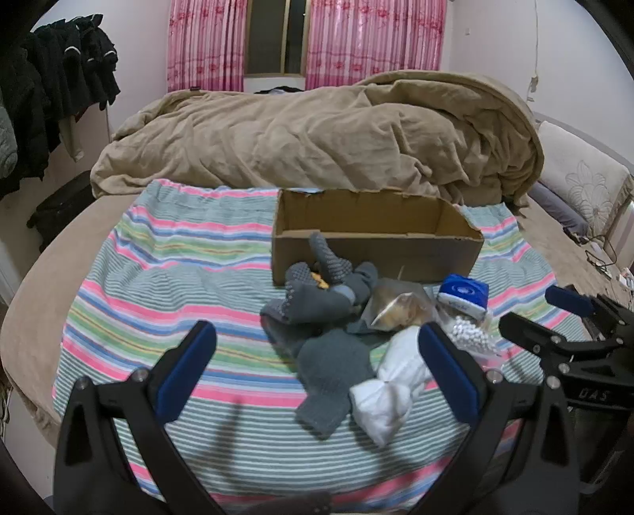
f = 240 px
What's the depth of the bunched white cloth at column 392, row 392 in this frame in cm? 13.6 cm.
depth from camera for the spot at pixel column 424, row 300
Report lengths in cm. 20.7 cm.
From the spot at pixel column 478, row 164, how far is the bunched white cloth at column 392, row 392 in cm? 52.8 cm.
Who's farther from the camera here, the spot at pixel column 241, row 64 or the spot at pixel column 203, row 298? The spot at pixel column 241, row 64.
